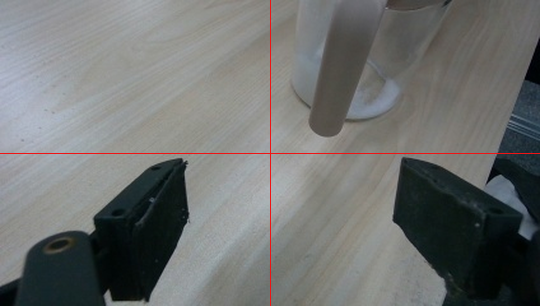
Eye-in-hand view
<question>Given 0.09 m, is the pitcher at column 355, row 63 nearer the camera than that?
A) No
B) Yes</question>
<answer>A</answer>
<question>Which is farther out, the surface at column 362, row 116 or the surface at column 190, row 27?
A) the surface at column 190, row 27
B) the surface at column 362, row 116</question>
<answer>A</answer>
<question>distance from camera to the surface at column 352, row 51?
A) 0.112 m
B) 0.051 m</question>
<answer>A</answer>
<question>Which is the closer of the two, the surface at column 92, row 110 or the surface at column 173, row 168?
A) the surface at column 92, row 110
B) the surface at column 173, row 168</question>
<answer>B</answer>
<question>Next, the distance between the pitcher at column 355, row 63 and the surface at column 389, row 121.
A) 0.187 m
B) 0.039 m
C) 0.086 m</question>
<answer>C</answer>
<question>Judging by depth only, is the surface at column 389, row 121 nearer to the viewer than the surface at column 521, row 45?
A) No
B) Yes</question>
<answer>B</answer>
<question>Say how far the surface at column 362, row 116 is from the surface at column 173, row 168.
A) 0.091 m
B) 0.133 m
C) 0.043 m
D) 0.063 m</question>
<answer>B</answer>
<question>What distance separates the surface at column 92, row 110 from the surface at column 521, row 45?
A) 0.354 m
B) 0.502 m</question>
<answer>A</answer>
